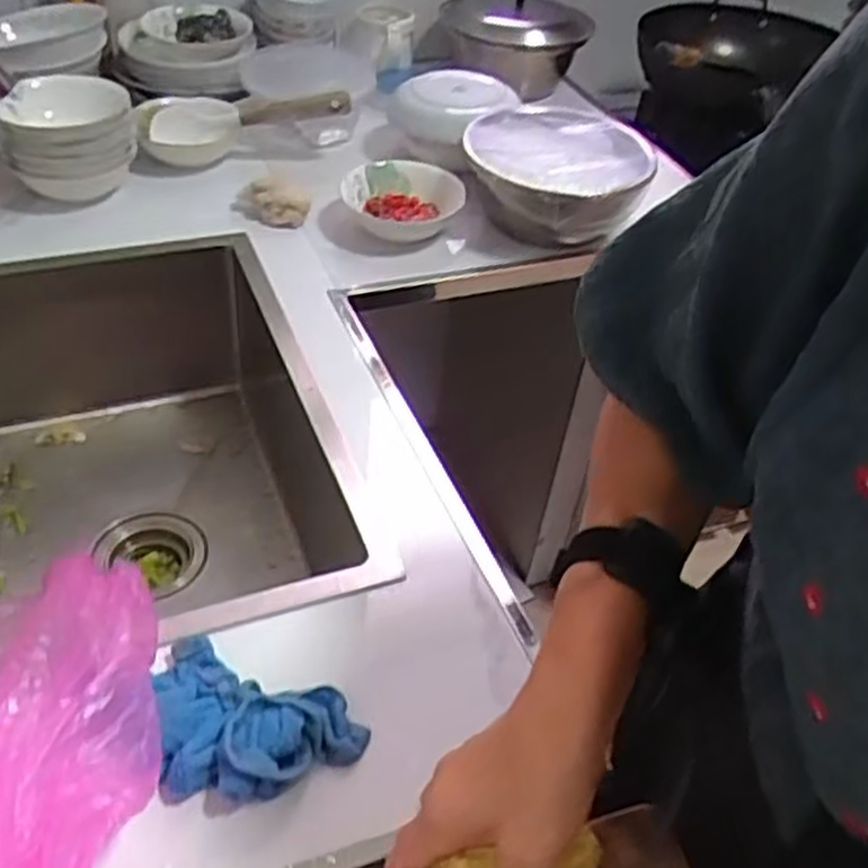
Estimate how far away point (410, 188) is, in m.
0.945
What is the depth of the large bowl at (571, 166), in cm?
98.9
